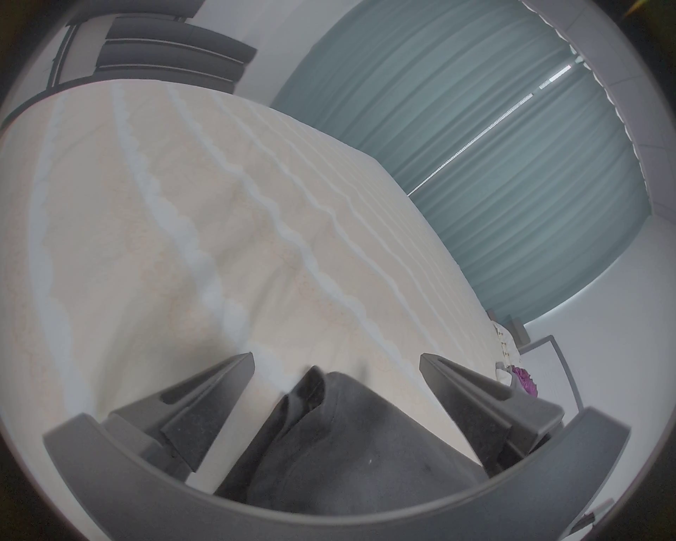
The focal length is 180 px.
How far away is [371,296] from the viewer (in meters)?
0.179

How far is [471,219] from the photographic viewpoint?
3.933ft

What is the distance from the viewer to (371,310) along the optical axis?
167 millimetres

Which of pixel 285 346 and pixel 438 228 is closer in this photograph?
pixel 285 346

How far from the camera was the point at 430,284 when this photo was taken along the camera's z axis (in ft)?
1.135

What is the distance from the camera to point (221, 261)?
0.092 m

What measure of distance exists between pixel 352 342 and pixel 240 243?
0.104 metres

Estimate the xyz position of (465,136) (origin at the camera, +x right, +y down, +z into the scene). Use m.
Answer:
(0.935, -0.976, 0.974)

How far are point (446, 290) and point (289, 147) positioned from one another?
477 millimetres

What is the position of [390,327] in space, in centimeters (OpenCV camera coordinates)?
(5.4, 5.7, 17.4)

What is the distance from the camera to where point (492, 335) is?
779 millimetres

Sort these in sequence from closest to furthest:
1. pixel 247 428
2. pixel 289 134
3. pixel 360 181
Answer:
1. pixel 247 428
2. pixel 289 134
3. pixel 360 181

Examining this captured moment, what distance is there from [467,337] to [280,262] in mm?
464

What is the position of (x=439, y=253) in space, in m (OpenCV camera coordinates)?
(0.412, -0.069, 0.679)

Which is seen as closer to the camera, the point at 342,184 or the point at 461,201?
the point at 342,184

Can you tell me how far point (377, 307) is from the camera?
6.94 inches

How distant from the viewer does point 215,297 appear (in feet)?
0.264

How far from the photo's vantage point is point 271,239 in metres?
0.127

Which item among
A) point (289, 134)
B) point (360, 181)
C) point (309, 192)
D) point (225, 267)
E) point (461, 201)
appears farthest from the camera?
point (461, 201)

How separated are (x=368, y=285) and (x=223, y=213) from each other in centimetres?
14.3

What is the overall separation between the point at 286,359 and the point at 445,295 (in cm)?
41.9

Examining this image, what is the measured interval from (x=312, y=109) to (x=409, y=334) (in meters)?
1.925

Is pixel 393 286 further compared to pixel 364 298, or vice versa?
pixel 393 286
